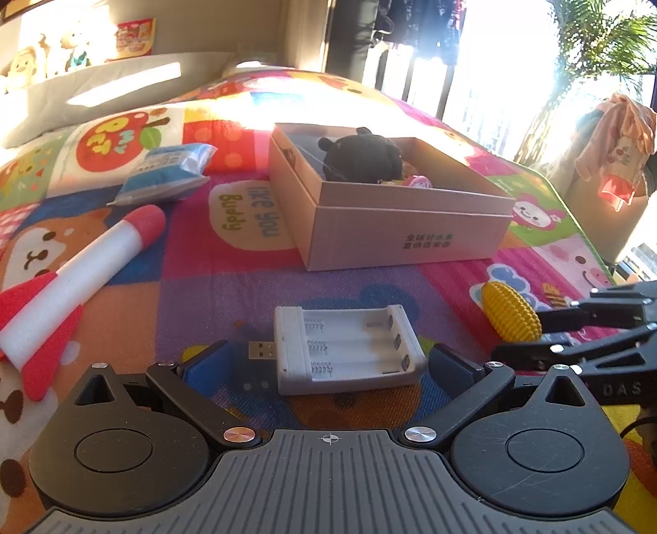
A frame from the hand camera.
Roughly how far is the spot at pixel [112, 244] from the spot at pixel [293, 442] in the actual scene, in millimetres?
Approx. 194 millimetres.

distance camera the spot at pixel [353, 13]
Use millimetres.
Approx. 1011 millimetres.

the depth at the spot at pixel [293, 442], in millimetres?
Approx. 59 millimetres.

